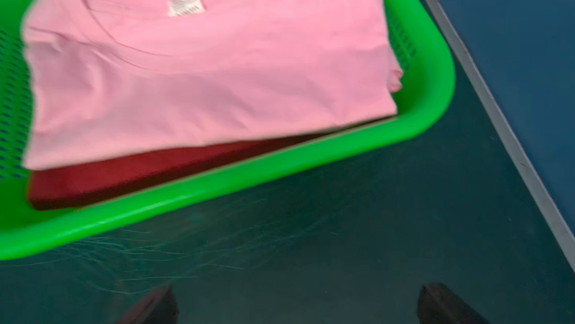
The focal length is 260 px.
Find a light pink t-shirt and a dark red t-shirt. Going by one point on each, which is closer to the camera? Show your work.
Light pink t-shirt: at (201, 65), depth ~ 25.4 cm
Dark red t-shirt: at (111, 179), depth ~ 22.5 cm
Compare the depths: 22.5 < 25.4
Closer: dark red t-shirt
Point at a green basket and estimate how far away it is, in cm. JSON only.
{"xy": [201, 193], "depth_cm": 18.2}
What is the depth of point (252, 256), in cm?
25.0
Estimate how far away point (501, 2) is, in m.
0.336
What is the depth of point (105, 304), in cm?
23.1
